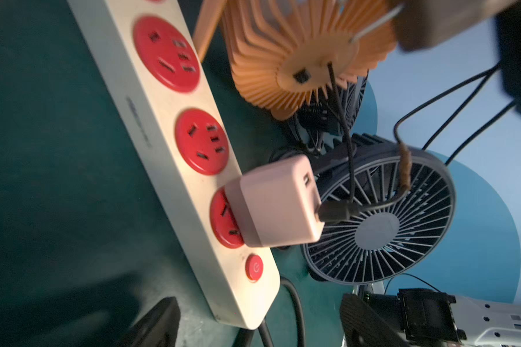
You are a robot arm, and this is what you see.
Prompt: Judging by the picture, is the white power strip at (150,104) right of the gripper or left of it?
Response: left

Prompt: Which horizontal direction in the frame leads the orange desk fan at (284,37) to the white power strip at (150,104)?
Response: left

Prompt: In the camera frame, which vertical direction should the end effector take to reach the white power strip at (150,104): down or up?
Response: up

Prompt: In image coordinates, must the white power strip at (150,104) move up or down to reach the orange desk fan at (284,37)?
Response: up

